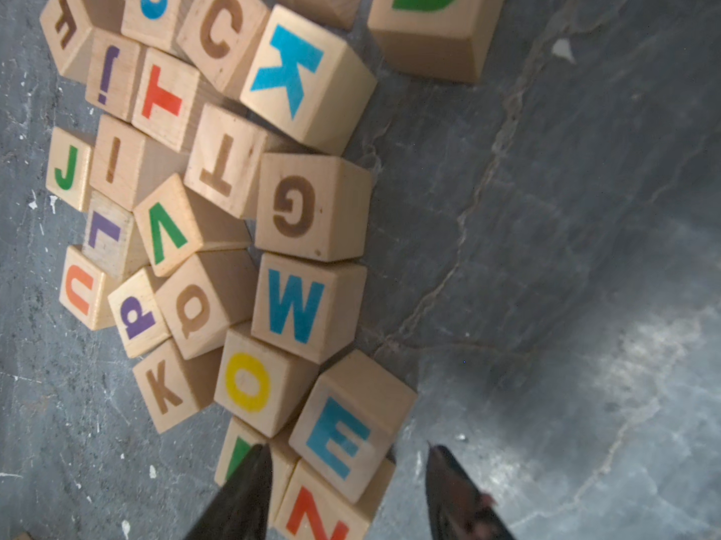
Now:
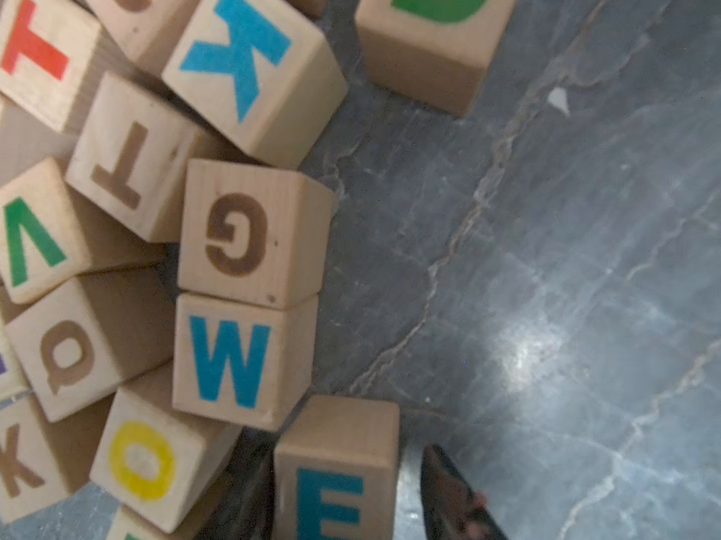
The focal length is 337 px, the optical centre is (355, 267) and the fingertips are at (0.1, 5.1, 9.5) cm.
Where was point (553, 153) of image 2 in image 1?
[562, 97]
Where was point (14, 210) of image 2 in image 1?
[155, 211]
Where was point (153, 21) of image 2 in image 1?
[232, 61]
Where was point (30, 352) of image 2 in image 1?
[170, 310]
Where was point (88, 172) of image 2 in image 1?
[197, 175]
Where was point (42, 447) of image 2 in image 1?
[180, 376]
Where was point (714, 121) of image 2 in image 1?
out of view
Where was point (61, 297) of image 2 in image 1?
[186, 269]
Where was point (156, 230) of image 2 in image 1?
[243, 210]
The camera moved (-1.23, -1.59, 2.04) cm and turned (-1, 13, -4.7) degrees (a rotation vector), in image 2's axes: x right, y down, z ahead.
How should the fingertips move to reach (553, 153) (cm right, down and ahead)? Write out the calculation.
Same point in image 1: (562, 97)
Lens distortion: small
With the camera's turn undone = (562, 97) rotated by (1, -13, 4.7) degrees = (481, 121)
Disparity in x = 481 - 553 = -72 px
Pixels from centre = 481 - 355 = 126 px
Depth = (focal length * move right - pixels from centre * move ahead) / disparity = (337 * (-1.23) - 126 * 2.04) / (-72) = (-414.51 - 257.04) / (-72) = -671.55 / (-72) = 9.3 cm
Right of the camera ~ 5.5 cm
Down from the camera ~ -3.0 cm
From the fingertips = (right, down, depth) - fingertips = (5.5, -3.0, 9.3) - (0.1, 5.1, 9.5) = (5.4, -8.1, -0.2) cm
Between the fingers? no
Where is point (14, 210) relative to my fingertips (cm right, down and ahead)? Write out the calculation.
Same point in image 1: (155, 211)
Lens distortion: small
With the camera's turn undone = (155, 211) rotated by (1, -13, 4.7) degrees = (39, 171)
Disparity in y = 171 - 210 = -39 px
Pixels from centre = 171 - 267 = -96 px
Depth = (focal length * move down - pixels from centre * move ahead) / disparity = (337 * (-1.59) - (-96) * 2.04) / (-39) = (-535.83 - (-195.84)) / (-39) = -339.99 / (-39) = 8.7 cm
Right of the camera = (x - centre x) * depth / focal length = (14 - 355) * 8.7 / 337 = -8.8 cm
Down from the camera = (y - centre y) * depth / focal length = (210 - 267) * 8.7 / 337 = -1.5 cm
From the fingertips = (right, down, depth) - fingertips = (-8.8, -1.5, 8.7) - (0.1, 5.1, 9.5) = (-8.9, -6.6, -0.8) cm
Between the fingers? no
